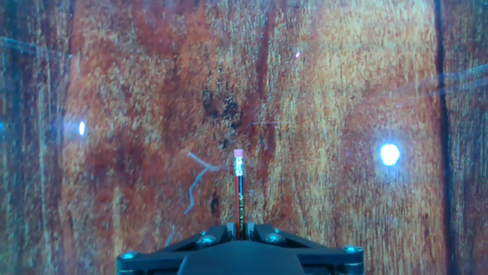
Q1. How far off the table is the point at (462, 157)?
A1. 0.0 cm

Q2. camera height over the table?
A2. 31.3 cm

